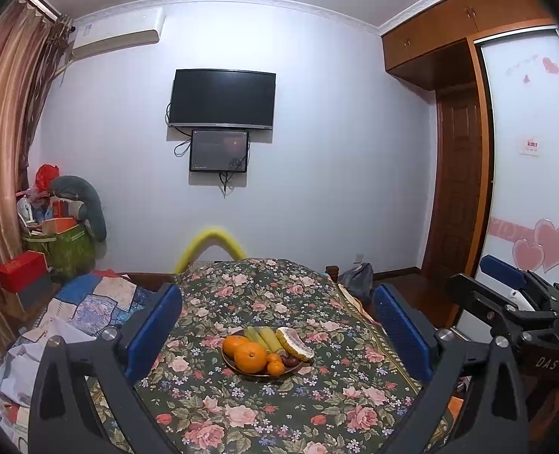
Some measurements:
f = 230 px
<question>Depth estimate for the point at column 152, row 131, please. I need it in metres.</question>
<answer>approximately 1.370m</answer>
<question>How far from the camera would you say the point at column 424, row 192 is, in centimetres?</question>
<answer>approximately 208.1cm</answer>
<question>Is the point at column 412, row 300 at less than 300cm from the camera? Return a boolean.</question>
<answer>true</answer>
